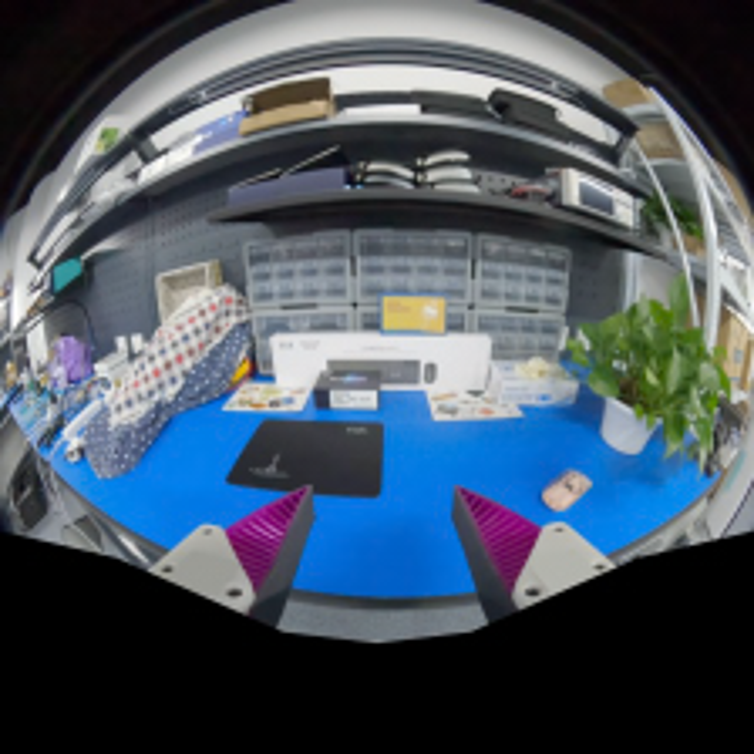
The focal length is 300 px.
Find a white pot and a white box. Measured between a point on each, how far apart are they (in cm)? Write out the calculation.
White pot: at (621, 429), depth ≈ 43.0 cm
White box: at (405, 361), depth ≈ 69.6 cm
Difference across the image ≈ 44.8 cm
Depth difference = 69.6 - 43.0 = 26.6 cm
Total distance = √(difference across the image² + depth difference²) = √(44.8² + 26.6²) = 52.1 cm
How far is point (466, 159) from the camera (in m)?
0.520
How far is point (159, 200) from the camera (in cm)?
72.5
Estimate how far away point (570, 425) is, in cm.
54.8
